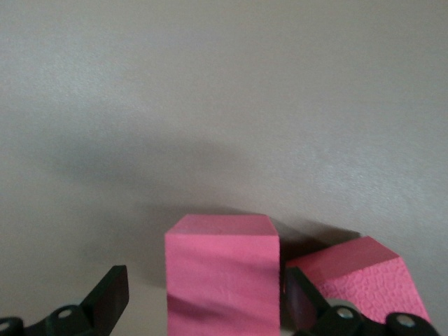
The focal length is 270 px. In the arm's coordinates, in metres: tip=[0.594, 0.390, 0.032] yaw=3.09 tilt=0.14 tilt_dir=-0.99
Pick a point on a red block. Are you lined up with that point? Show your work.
Red block: pixel (222, 276)
Going straight down, the gripper lands at: (207, 267)
Gap right in the image: about 0.012 m
Gap up in the image: about 0.005 m (as if seen from straight overhead; perspective puts the point's pixel below the landing spot)
Image right, in the arm's axes = (cos(yaw), sin(yaw)) = (cos(3.09), sin(3.09)) = (-0.999, 0.052)
Image up, in the arm's axes = (-sin(yaw), cos(yaw)) = (-0.052, -0.999)
Move = gap right * image right + gap up * image up = 0.012 * (-0.999, 0.052) + 0.005 * (-0.052, -0.999) = (-0.012, -0.004) m
Target = tip + move = (0.594, 0.390) + (-0.012, -0.004) = (0.582, 0.386) m
Distance to move = sqrt((-0.012)^2 + (-0.004)^2) = 0.013 m
Lined up (within 0.02 m)? 0.013 < 0.02, so yes
